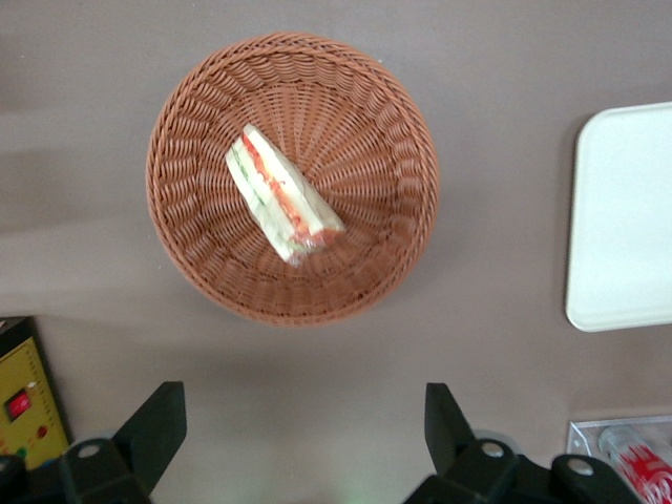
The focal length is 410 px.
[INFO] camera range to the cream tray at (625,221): 47.7 centimetres
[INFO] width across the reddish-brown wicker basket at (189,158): 29.0 centimetres
